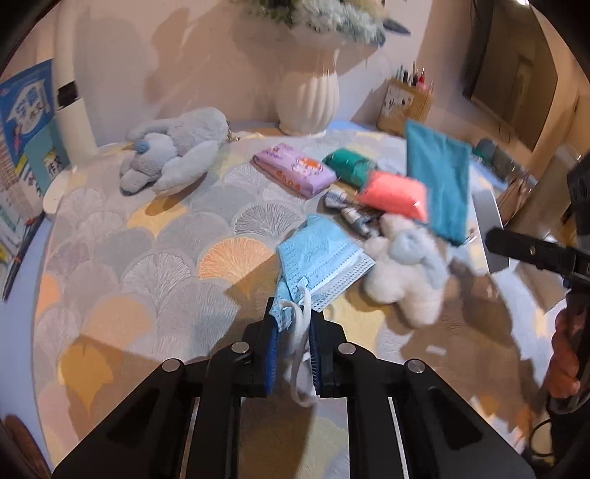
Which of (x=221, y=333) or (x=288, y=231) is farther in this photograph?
(x=288, y=231)

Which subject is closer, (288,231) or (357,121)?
(288,231)

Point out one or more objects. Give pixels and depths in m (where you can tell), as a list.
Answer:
- purple tissue pack [295, 170]: 0.208 m
- white ribbed vase [308, 100]: 0.251 m
- coral packet [395, 195]: 0.172 m
- white lamp [72, 111]
- blue plush [173, 155]: 0.189 m

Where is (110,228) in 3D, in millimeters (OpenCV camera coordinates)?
(-164, -15, 156)

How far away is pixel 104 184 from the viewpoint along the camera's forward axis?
177 millimetres

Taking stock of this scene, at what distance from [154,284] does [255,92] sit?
325 mm

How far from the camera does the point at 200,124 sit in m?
0.192

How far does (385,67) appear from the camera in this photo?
1.032ft

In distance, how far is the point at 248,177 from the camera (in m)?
0.220

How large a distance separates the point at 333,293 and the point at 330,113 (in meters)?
0.261

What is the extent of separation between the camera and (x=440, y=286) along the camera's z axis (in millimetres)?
131

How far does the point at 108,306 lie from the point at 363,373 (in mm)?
162

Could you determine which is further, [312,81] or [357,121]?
[357,121]

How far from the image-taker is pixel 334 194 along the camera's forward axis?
207mm

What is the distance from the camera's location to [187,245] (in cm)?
16.0

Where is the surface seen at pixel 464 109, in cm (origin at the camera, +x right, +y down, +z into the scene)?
(51.2, -40.7, 43.6)

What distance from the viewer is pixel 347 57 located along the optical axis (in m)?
0.289

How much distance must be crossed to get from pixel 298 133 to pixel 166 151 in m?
0.190
